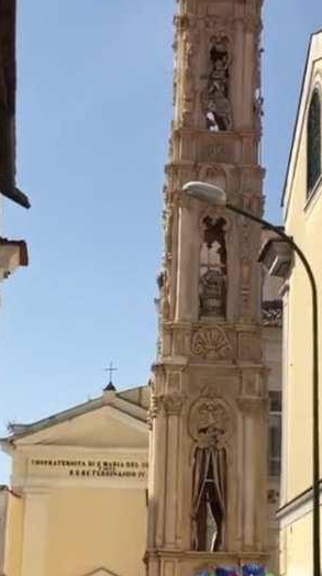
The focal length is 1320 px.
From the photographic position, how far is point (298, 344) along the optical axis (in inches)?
838

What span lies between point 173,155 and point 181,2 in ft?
16.0

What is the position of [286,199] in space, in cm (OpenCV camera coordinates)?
(218, -154, 2299)

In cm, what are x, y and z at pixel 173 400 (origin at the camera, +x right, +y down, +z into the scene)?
(32, 302, 3549)

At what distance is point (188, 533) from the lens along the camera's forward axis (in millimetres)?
35034

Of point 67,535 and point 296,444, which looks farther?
point 67,535

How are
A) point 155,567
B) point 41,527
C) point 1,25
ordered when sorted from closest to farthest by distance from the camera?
point 1,25
point 155,567
point 41,527

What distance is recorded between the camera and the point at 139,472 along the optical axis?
43.6 m

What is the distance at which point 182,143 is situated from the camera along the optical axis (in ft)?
124

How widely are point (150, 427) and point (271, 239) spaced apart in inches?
651

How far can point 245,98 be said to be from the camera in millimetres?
38230

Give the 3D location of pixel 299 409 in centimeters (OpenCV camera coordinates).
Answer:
(219, 192, 2092)

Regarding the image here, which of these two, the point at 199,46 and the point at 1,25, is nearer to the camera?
the point at 1,25

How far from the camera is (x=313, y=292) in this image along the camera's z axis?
1568 cm

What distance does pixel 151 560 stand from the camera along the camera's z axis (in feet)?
114

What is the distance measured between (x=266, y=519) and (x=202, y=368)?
439 cm

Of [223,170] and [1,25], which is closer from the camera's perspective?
[1,25]

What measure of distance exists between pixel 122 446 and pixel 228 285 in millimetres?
9232

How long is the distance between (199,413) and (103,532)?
8995 mm

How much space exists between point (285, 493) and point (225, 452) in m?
13.8

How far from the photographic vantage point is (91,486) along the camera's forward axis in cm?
4371

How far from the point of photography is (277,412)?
37700 mm

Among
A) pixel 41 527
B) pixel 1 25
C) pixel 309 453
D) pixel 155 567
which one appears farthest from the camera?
pixel 41 527
